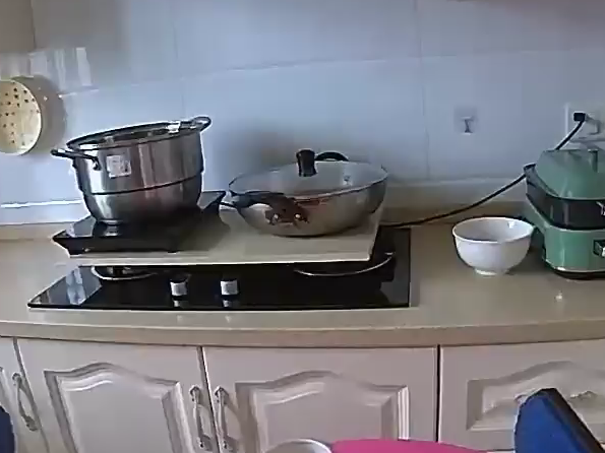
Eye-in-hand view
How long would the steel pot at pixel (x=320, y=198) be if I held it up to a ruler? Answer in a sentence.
The longest side of the steel pot at pixel (x=320, y=198) is approximately 30.1 centimetres.
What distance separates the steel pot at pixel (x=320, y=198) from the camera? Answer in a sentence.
The steel pot at pixel (x=320, y=198) sits 113.0 centimetres from the camera.
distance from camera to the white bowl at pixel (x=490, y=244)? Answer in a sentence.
The estimated depth of the white bowl at pixel (x=490, y=244) from the camera is 107.2 centimetres.
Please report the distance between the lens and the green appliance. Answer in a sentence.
The depth at the green appliance is 98.1 centimetres.
